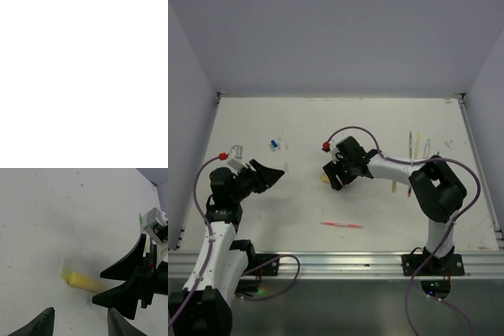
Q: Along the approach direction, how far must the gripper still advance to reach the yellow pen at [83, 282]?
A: around 150 millimetres
